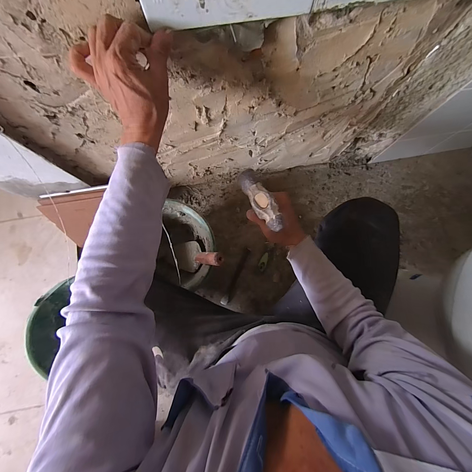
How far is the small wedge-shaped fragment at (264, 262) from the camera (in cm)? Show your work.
Edge pixels: (266, 252), (260, 271)
Actual size: about 6.8 cm
Apparent size = sqrt((266 - 260)^2 + (271 - 252)^2) = 20 px
Focal length: about 230 px
Distance from the camera = focal length * actual size / apparent size = 230 * 6.8 / 20 = 78.2 cm
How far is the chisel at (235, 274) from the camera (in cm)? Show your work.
Edge pixels: (248, 249), (223, 304)
Actual size: about 20.9 cm
Apparent size = sqrt((248 - 223)^2 + (304 - 249)^2) = 60 px
Distance from the camera = focal length * actual size / apparent size = 230 * 20.9 / 60 = 80.1 cm
